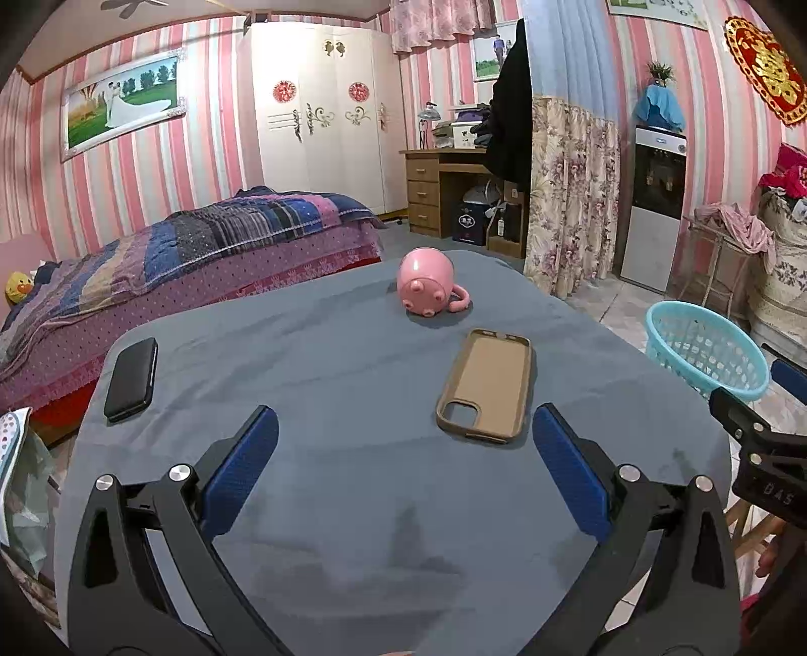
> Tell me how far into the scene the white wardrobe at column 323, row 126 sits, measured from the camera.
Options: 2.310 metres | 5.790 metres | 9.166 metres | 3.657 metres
2.310 metres
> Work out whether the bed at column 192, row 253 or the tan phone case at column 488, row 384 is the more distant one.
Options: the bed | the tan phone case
the bed
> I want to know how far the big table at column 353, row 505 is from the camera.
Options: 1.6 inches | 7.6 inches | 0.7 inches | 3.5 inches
7.6 inches
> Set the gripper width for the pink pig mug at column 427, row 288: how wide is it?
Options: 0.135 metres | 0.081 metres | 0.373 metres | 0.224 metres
0.081 metres
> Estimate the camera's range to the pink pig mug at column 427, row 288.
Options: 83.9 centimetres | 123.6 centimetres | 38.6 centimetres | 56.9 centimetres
38.6 centimetres
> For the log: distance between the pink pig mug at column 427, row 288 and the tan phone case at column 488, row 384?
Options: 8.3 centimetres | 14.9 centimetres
14.9 centimetres
